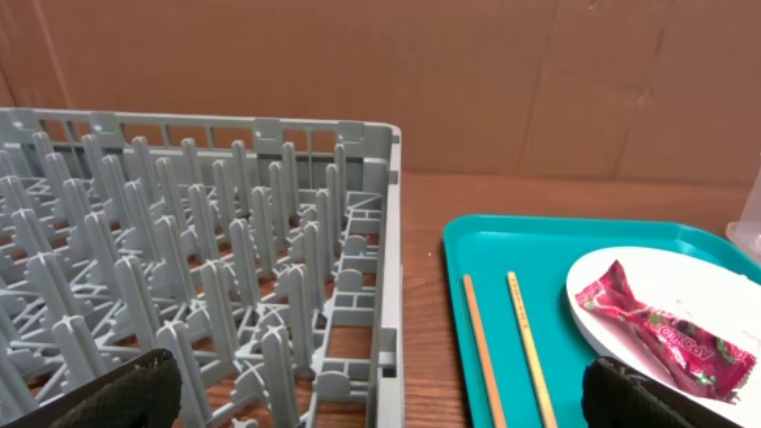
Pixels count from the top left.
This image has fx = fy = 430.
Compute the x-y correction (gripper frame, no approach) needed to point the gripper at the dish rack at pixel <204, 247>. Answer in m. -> left by 0.16, down by 0.11
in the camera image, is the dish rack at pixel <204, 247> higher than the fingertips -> yes
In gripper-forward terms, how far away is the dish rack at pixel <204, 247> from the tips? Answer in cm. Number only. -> 25
